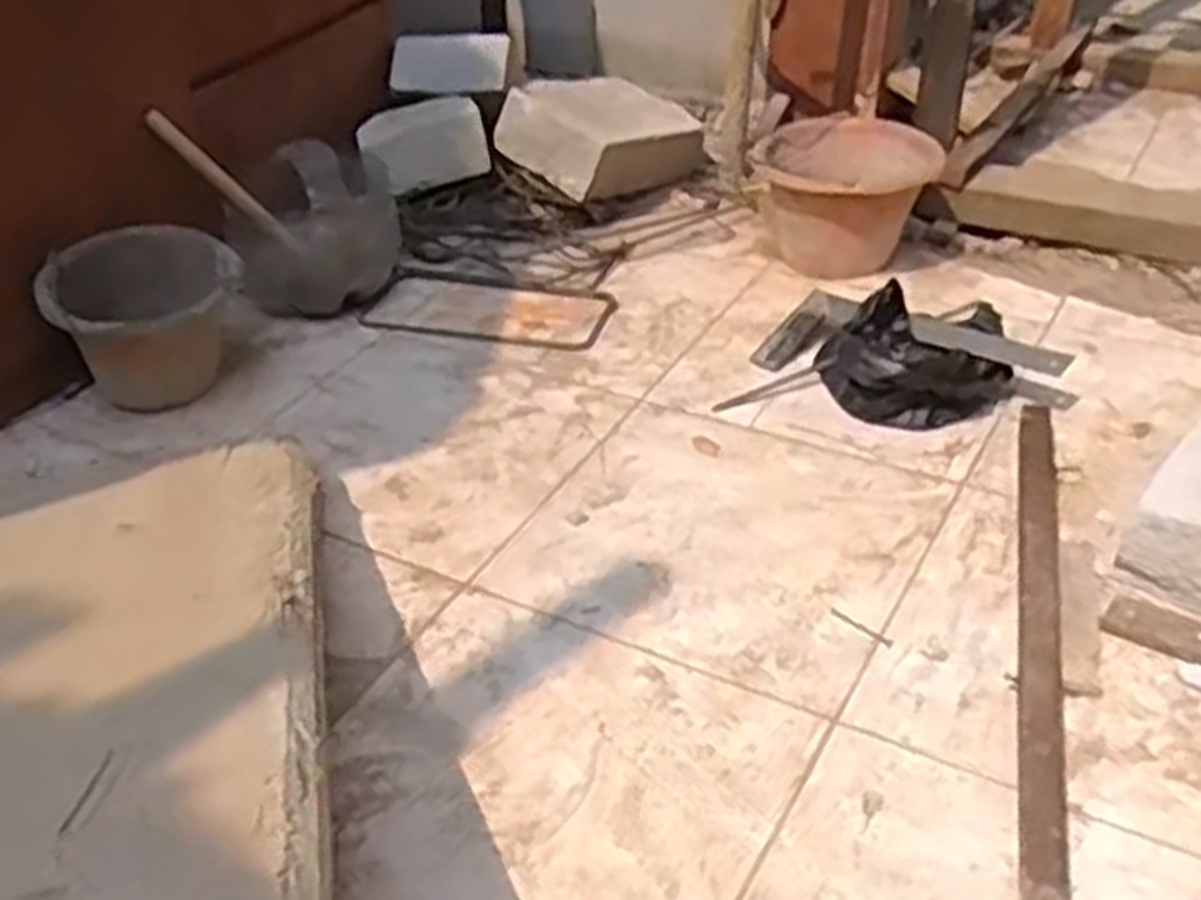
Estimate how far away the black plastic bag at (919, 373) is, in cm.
143.8
